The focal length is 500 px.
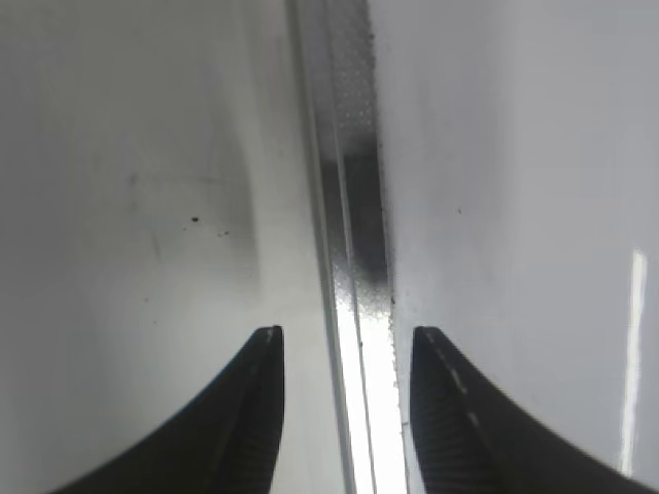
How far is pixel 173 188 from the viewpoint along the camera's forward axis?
0.134 metres

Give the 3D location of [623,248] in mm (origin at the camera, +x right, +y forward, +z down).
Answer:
(87, 151, 5)

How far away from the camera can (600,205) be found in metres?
0.146

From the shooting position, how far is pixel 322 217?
142 millimetres

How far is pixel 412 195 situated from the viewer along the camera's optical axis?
140 millimetres

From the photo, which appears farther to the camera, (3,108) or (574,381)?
(574,381)

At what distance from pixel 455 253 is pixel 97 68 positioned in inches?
4.17

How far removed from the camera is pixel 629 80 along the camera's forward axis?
0.138m

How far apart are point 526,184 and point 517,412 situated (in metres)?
0.078

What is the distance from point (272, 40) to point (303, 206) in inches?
1.72

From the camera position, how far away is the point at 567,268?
15.1 cm

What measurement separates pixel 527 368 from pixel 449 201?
2.41 inches

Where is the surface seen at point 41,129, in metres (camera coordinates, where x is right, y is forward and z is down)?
(-0.072, 0.128, -0.025)

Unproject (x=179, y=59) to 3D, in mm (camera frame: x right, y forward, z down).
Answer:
(-37, 126, -42)

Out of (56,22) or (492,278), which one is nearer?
(56,22)

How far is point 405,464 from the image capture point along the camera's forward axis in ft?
0.539

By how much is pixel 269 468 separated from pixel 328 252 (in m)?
0.060

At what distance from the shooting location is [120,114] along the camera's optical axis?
0.419 feet

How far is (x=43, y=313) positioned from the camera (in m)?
0.141

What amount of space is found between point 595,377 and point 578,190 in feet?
0.204
